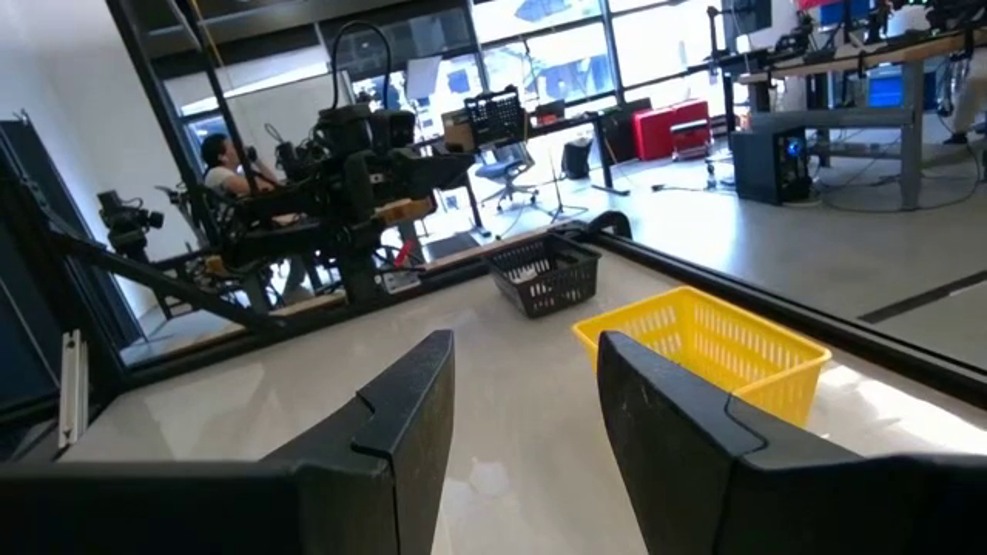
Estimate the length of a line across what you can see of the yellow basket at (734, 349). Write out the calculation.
Real size ≈ 17.1 cm
Edge pixels: (596, 316), (818, 376)
Apparent size = √((818 - 596)² + (376 - 316)²) = 230 px
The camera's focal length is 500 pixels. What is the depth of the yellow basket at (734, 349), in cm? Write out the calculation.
Depth = focal length · real size / apparent size = 500 · 17.1 / 230 = 37.2 cm
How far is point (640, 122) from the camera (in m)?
3.975
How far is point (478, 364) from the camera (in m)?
0.498
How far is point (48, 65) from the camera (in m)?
3.142
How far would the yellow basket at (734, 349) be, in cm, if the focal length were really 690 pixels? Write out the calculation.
Depth = focal length · real size / apparent size = 690 · 17.1 / 230 = 51.3 cm
